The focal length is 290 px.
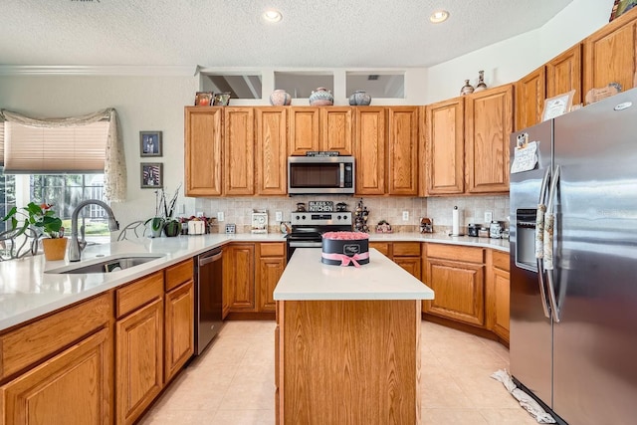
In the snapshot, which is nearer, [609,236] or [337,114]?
[609,236]

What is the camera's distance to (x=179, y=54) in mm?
3227

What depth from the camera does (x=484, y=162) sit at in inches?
114

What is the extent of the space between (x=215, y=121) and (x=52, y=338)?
2.74 metres

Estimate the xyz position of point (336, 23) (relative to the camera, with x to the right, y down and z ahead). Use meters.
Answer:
(0.17, -1.72, 2.67)

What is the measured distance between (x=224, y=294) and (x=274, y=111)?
207cm

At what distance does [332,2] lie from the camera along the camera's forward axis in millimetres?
2395

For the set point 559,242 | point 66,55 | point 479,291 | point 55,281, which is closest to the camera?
point 55,281

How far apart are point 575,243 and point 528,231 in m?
0.48

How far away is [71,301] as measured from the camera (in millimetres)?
1104

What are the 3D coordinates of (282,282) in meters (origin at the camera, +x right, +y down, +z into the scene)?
(-0.15, 0.29, 1.24)

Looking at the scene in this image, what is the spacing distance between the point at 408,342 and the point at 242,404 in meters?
1.21

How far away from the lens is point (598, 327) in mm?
1384

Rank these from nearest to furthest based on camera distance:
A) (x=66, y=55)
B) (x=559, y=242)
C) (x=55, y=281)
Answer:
(x=55, y=281) < (x=559, y=242) < (x=66, y=55)

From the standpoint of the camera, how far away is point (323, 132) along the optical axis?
133 inches

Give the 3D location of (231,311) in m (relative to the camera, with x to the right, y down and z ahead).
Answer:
(-0.93, 1.05, 3.13)

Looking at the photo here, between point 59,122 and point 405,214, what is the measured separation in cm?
429

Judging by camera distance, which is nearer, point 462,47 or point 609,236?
point 609,236

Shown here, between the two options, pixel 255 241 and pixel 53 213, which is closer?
pixel 53 213

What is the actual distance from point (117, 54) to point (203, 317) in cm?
300

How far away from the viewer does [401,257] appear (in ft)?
10.3

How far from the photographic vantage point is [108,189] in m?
3.40

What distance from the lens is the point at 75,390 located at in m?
1.15
